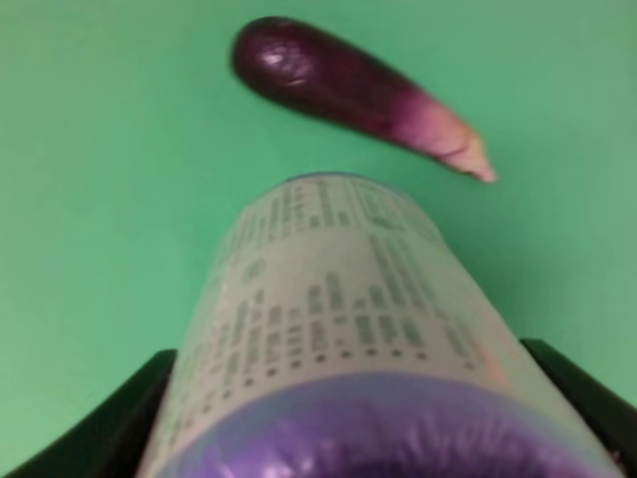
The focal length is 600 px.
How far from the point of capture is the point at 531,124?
387mm

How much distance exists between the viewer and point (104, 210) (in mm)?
323

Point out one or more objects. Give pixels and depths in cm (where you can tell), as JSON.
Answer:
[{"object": "eggplant", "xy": [348, 89], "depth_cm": 31.9}, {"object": "can", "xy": [337, 318]}]

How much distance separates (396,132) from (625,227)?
0.593 ft

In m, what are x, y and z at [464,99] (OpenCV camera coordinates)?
(0.090, -0.085, 0.375)

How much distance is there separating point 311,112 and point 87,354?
175 mm

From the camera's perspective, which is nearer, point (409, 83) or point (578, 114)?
point (409, 83)

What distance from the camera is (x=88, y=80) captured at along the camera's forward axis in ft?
1.05

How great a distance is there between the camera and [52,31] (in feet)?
1.04

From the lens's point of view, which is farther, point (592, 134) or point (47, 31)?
point (592, 134)

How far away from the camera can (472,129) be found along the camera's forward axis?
370mm

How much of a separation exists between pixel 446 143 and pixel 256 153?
4.29 inches

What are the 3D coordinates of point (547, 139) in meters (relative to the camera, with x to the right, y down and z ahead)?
(0.147, -0.062, 0.390)

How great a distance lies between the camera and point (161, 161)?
331 millimetres

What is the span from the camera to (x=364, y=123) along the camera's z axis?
0.33 metres

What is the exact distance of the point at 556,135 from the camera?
0.39 metres

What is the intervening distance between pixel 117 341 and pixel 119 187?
82 mm
